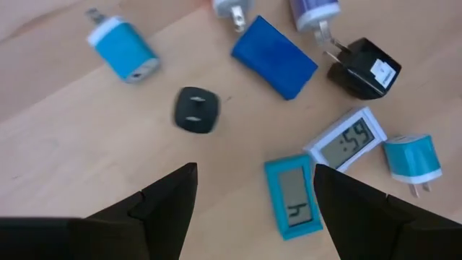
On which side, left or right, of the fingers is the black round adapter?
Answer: left
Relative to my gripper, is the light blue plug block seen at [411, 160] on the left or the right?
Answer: right
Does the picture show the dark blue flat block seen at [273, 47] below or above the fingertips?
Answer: above
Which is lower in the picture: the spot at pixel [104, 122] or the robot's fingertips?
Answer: the robot's fingertips
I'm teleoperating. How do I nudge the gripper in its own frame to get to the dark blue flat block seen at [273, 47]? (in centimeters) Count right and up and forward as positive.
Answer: (+2, +6, +10)
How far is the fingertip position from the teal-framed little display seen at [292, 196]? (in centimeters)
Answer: 10
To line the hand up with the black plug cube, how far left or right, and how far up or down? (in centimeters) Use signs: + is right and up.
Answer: (+9, +4)
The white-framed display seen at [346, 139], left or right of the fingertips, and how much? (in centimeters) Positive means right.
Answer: +9
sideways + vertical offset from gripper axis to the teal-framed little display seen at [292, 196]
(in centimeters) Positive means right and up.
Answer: (+4, -6)
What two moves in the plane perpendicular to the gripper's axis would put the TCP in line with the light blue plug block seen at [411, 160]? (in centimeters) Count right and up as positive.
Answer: (+14, -3)
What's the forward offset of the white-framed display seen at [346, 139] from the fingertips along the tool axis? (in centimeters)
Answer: 9
